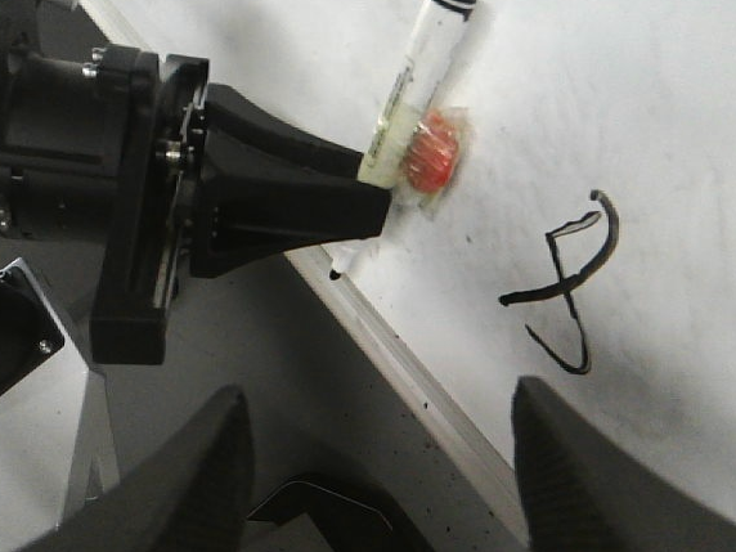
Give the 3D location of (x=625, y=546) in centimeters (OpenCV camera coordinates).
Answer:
(2.6, 2.7, 6.5)

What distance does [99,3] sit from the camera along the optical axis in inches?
16.91

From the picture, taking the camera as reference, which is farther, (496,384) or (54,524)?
(54,524)

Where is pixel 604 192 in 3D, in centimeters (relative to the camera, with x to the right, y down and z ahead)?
(7.6, -2.7, 20.2)

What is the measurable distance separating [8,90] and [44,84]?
0.011 meters

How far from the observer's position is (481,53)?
0.224 metres

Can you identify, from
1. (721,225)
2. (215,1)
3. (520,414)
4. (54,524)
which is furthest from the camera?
(54,524)

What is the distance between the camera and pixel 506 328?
0.243m

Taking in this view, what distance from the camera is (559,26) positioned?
0.661 ft

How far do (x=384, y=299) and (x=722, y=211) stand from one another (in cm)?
14.7

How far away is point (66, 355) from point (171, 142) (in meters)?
0.299

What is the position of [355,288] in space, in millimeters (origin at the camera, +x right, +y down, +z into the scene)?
(-6, 6, 301)

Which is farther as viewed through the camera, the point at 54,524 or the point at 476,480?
the point at 54,524

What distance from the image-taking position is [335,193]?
0.742 ft

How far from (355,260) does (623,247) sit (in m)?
0.130

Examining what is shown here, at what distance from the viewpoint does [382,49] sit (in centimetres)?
25.7

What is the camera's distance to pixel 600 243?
207mm

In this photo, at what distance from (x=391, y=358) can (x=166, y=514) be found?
214mm

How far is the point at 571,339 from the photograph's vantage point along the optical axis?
22.3 centimetres

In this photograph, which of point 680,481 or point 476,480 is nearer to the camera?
point 680,481

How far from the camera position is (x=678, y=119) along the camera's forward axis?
0.595ft

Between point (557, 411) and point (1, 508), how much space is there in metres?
0.458

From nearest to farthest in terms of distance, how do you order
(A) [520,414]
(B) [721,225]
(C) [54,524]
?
1. (A) [520,414]
2. (B) [721,225]
3. (C) [54,524]
